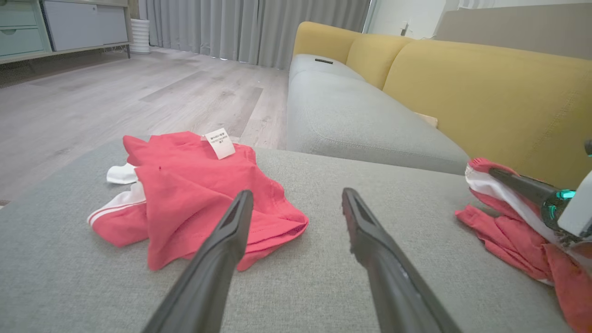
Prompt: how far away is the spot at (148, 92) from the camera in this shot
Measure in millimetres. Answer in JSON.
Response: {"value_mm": 1589}

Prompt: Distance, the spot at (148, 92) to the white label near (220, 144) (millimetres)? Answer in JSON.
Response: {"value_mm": 1728}

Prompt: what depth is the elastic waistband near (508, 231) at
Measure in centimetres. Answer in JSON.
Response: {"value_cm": 26.8}

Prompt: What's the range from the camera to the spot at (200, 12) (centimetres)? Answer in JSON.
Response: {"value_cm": 305.0}

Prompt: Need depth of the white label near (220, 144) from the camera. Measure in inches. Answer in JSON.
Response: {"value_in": 10.7}

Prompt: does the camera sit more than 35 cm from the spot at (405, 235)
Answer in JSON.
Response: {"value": false}

